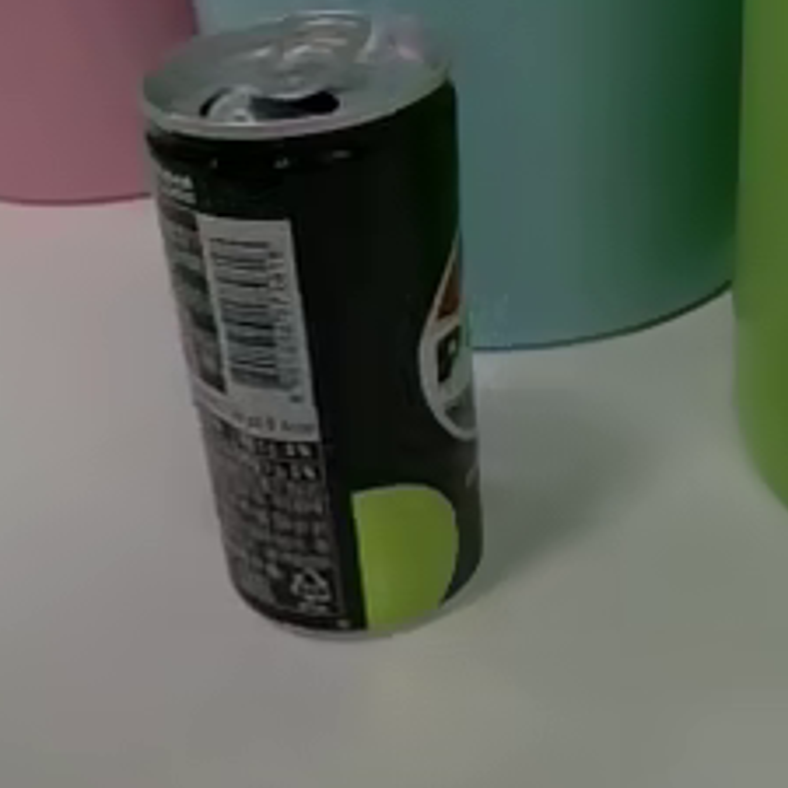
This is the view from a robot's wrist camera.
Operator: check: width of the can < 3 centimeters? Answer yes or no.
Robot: no
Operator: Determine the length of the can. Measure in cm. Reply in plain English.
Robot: 11 centimeters.
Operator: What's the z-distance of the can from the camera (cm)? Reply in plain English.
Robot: Looks like 22 centimeters.
